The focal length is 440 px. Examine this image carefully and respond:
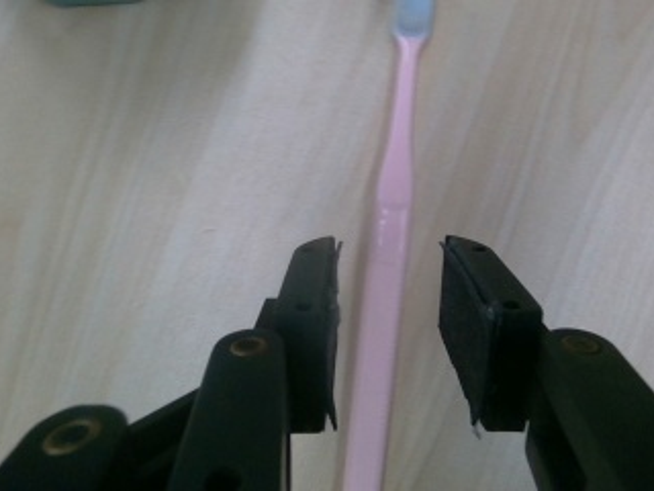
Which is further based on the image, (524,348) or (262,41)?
(262,41)

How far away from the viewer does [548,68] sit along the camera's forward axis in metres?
0.15

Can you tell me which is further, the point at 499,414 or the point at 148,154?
the point at 148,154

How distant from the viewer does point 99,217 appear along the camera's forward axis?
151 mm

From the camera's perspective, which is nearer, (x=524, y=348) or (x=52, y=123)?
(x=524, y=348)

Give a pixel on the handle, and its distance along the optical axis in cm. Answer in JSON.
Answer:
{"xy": [385, 266], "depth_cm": 15.0}

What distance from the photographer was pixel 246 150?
150 mm

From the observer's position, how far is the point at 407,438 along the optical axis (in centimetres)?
14.9

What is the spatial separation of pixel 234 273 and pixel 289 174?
3.8 cm

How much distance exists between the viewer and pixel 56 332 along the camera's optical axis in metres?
0.15

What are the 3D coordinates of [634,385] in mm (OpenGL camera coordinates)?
(43, -19, -59)

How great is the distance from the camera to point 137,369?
15.1cm

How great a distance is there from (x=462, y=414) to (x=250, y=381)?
0.11 m

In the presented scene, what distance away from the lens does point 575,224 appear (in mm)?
149

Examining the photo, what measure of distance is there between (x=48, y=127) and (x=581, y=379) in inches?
6.63

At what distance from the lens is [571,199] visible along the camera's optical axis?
14.9 centimetres

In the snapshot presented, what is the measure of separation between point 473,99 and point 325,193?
60mm

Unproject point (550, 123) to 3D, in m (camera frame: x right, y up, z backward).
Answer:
(0.077, 0.042, -0.149)
